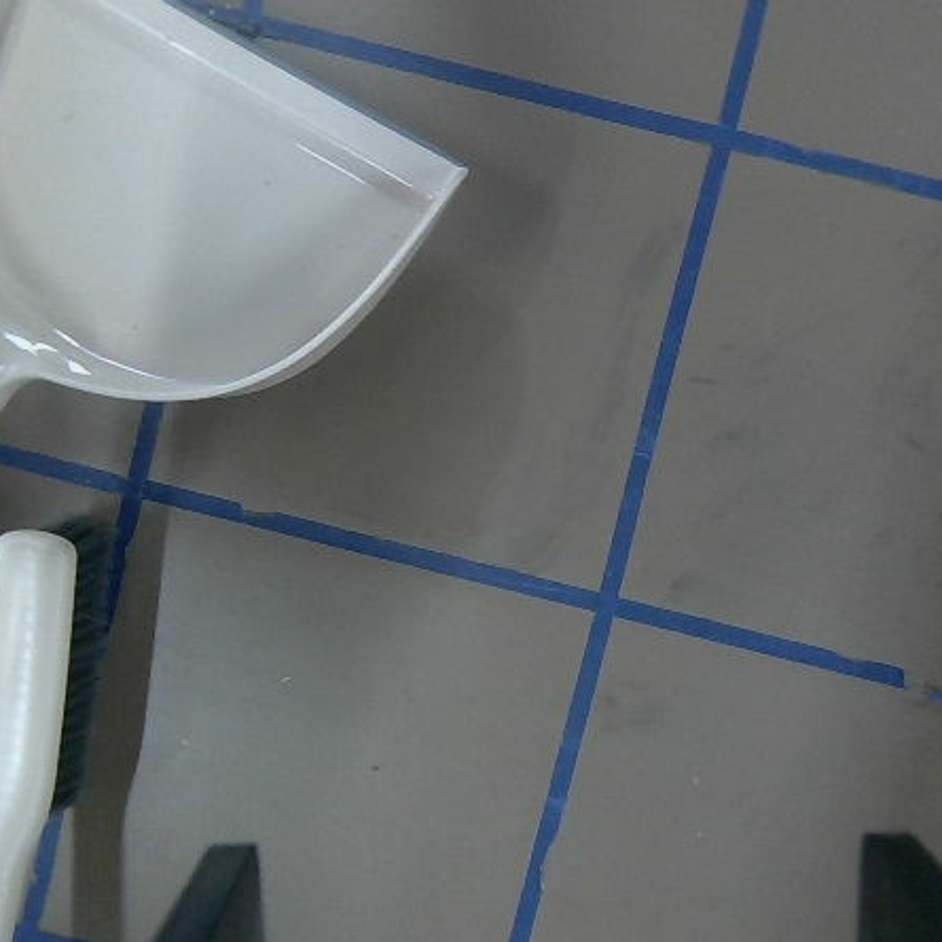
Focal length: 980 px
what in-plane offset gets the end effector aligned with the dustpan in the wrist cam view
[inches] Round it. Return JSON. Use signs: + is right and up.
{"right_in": -8, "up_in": 7}
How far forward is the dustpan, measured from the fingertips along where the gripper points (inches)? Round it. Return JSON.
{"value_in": 13}
